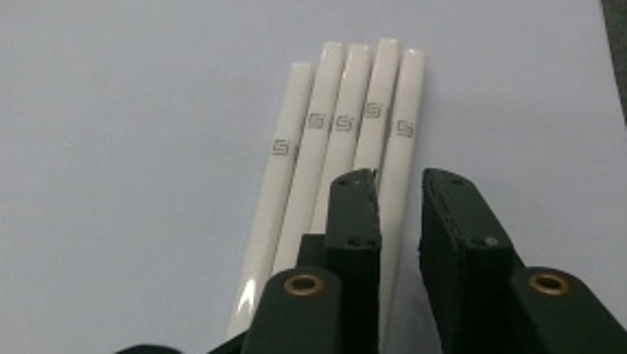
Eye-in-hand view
Give me the depth of the surface at (208, 324).
A) 2 inches
B) 1 inch
C) 3 inches
D) 4 inches
=> D
What distance is there between the surface at (518, 42) and the surface at (208, 324)?
A) 16 inches
B) 9 inches
C) 5 inches
=> C
Which has the larger depth value, the surface at (123, 66) or the surface at (33, 258)?
A) the surface at (33, 258)
B) the surface at (123, 66)
=> B
In this photo, does the surface at (223, 230) lie less than 10 inches from the point the shot was taken from?
A) No
B) Yes
=> B
